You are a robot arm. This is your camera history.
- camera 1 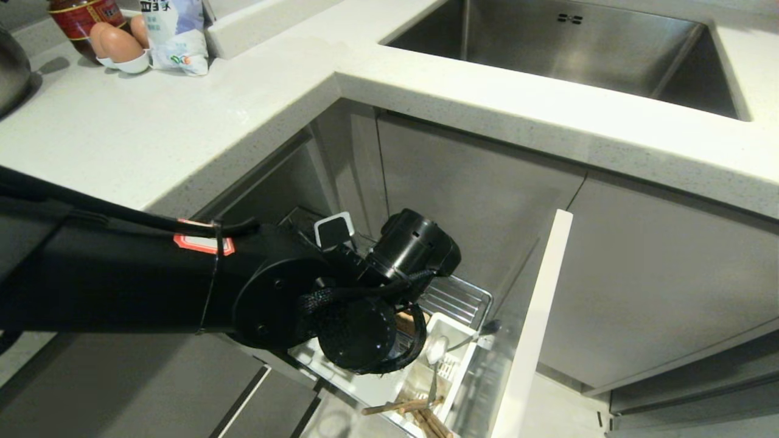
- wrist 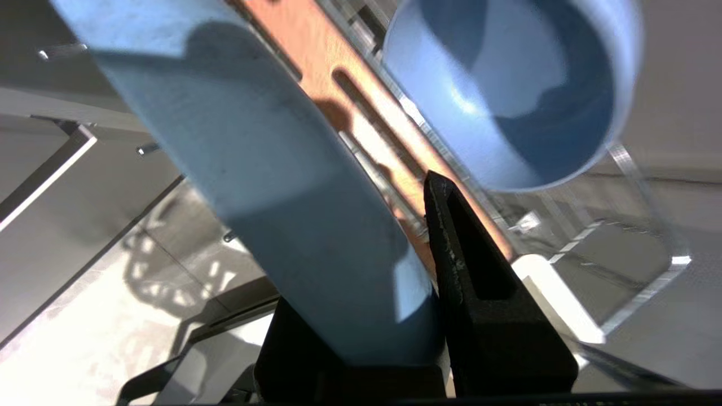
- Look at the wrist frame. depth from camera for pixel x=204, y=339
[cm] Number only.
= 55.9
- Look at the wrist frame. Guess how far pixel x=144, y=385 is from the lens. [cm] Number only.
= 60.0
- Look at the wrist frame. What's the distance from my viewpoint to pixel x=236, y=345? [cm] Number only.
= 53.8
